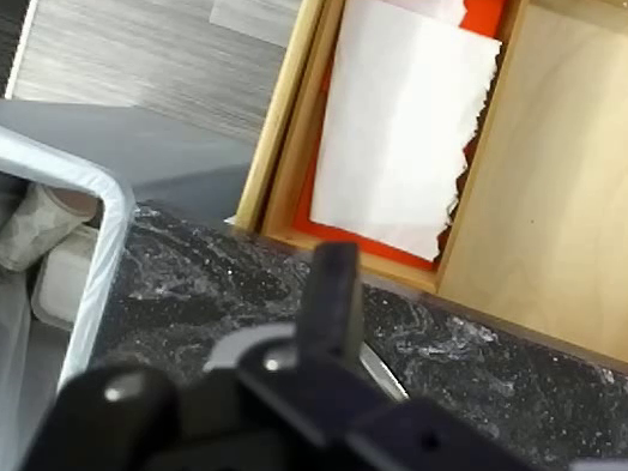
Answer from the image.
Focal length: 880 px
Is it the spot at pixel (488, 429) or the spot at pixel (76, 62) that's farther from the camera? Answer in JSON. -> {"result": "spot at pixel (76, 62)"}
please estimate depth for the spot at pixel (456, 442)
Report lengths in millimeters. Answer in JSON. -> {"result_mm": 92}
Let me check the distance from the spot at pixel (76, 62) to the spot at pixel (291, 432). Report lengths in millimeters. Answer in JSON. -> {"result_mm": 1544}
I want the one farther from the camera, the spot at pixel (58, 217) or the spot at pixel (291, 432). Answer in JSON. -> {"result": "spot at pixel (58, 217)"}
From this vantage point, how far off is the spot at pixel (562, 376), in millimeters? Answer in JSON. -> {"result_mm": 601}
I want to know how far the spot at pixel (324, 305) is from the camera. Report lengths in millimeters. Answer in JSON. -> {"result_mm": 134}
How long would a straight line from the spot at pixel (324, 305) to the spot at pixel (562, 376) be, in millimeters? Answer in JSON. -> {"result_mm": 505}
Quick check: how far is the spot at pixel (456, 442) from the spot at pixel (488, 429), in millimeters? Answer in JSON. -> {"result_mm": 550}
